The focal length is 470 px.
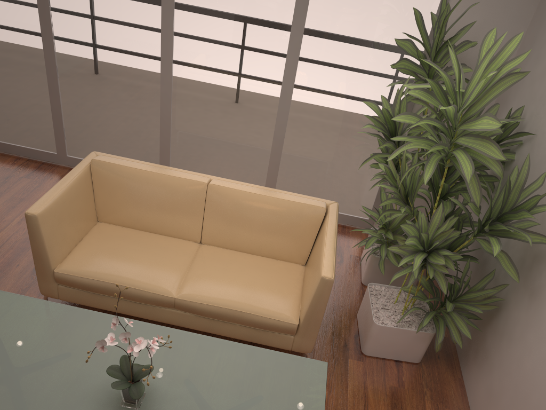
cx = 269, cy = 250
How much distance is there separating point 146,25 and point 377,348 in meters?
3.03

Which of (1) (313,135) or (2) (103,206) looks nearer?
(2) (103,206)

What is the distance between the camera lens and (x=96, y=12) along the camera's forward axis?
3743 mm

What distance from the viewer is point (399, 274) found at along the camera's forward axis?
9.11 ft

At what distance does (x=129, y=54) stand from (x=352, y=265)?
2564 mm

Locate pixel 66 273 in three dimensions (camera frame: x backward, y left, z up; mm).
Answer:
(-2866, 1234, -136)

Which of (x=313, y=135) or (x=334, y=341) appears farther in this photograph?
(x=313, y=135)

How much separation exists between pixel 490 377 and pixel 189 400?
6.05 ft

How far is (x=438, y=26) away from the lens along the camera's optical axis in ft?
9.74

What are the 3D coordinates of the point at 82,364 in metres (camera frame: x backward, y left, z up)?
(-2.17, 0.86, -0.52)

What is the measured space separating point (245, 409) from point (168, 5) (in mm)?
3079

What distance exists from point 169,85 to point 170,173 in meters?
1.23

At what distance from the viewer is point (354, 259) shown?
4116 mm

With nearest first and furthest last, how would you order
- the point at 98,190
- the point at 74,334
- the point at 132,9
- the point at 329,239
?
the point at 74,334, the point at 329,239, the point at 98,190, the point at 132,9

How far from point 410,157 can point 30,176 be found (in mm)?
3428

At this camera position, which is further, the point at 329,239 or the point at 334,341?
the point at 334,341

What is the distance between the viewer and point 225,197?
3.12 meters

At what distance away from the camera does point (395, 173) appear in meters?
2.66

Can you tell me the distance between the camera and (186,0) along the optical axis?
3589mm

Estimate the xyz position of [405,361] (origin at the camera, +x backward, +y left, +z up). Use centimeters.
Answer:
(-324, -93, -76)

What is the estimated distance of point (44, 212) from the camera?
2701mm

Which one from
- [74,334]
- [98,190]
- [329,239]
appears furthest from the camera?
[98,190]

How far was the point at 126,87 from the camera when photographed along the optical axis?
13.3ft
